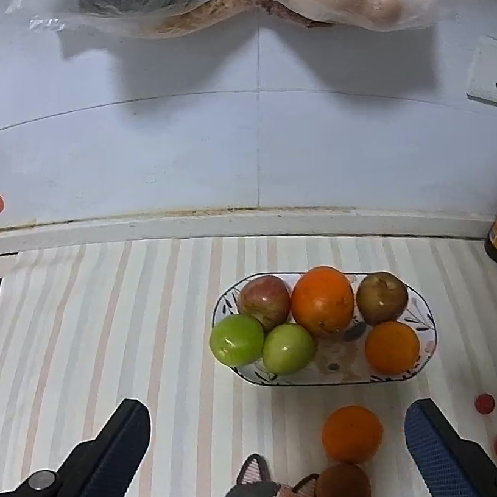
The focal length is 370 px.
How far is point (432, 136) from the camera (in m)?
0.428
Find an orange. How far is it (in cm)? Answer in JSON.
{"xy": [393, 349], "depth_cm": 38.6}
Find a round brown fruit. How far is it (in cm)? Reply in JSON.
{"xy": [264, 296], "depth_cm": 40.7}
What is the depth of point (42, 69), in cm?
31.1
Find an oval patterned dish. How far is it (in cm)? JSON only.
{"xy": [338, 360], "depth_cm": 42.9}
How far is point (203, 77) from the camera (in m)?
0.358
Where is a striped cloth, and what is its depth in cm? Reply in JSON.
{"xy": [98, 324], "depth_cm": 45.8}
